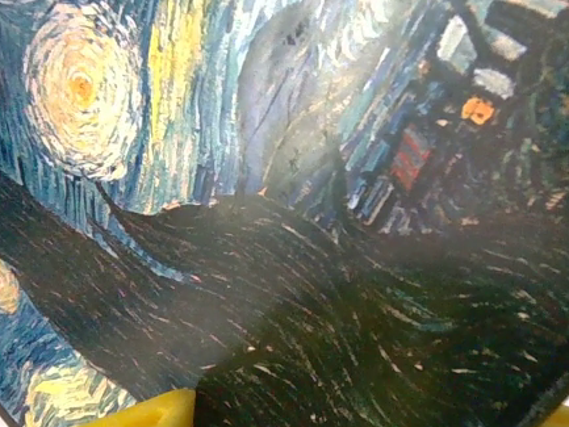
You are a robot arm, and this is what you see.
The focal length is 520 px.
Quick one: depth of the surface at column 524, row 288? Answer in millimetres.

58 mm or so.

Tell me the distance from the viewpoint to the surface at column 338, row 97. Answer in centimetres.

The camera is 6.6 cm from the surface at column 338, row 97.

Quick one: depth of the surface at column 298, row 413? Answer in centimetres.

Looks like 8.0 cm.

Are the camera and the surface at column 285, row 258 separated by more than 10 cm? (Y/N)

N

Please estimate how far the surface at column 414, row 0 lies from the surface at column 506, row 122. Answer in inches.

I'd say 0.7 in.

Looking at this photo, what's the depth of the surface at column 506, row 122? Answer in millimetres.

The depth is 55 mm.

